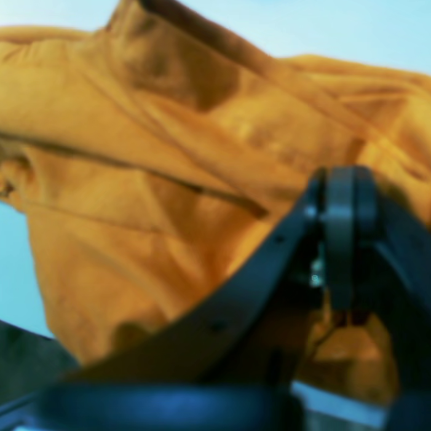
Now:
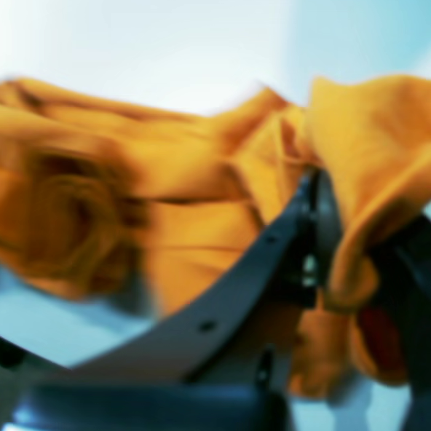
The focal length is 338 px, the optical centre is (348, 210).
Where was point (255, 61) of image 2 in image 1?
out of view
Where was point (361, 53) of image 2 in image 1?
out of view
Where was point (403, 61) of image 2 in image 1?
out of view
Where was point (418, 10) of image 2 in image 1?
out of view
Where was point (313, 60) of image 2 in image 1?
out of view
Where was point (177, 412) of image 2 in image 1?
on the gripper
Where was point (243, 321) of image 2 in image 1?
on the gripper
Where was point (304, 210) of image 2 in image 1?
on the gripper
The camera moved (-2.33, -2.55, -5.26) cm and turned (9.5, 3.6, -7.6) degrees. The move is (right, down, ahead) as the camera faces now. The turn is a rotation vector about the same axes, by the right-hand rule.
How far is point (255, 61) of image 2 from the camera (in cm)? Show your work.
Match in image 1: out of view, so can't triangulate
Depth by eye ≈ 22.1 cm
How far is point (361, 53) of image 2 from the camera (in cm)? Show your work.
Match in image 1: out of view, so can't triangulate
Depth by eye ≈ 20.5 cm
